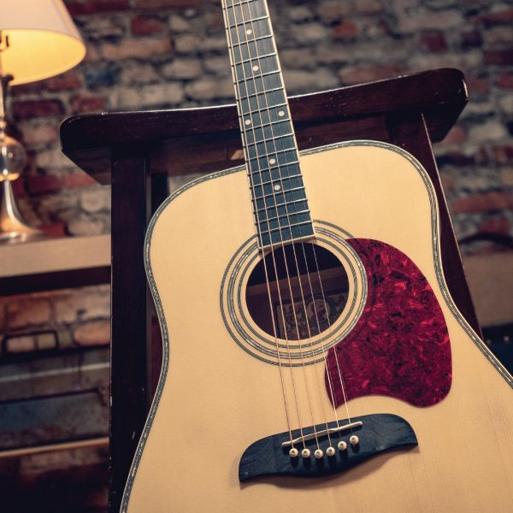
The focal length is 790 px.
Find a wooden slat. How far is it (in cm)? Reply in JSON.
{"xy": [225, 120], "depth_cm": 87.4}
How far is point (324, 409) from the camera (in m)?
0.705
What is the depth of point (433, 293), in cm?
73.7
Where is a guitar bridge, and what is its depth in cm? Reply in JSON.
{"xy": [326, 446], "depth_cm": 68.9}
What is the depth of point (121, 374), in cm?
81.2
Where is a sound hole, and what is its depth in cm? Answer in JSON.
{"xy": [297, 291], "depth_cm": 82.7}
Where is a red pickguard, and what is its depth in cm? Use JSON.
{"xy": [392, 334], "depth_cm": 72.6}
